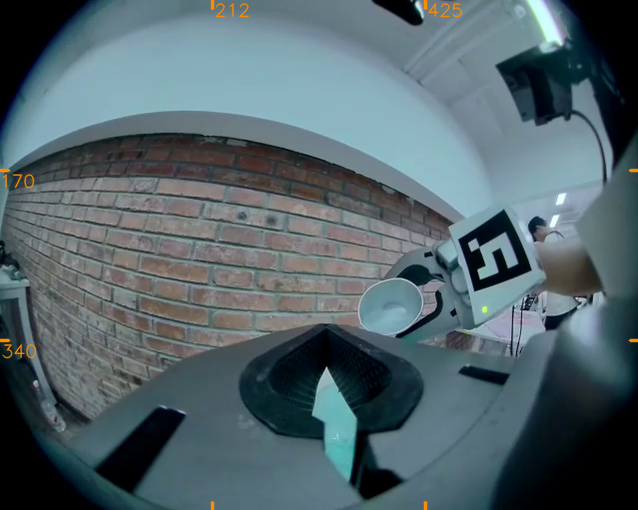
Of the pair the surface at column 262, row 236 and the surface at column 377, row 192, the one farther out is the surface at column 377, row 192.
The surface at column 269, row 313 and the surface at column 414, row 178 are 64.9 centimeters apart.
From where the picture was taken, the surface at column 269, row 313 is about 38.9 centimeters away.
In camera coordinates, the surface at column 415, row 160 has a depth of 46.3 centimeters.
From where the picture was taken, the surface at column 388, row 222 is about 55.8 centimeters away.
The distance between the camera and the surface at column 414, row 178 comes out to 44.4 centimeters.
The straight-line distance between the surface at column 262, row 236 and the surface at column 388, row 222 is 47.0 centimeters.
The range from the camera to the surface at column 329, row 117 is 33.9 centimeters.
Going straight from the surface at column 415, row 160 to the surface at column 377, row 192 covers 20.3 centimeters.
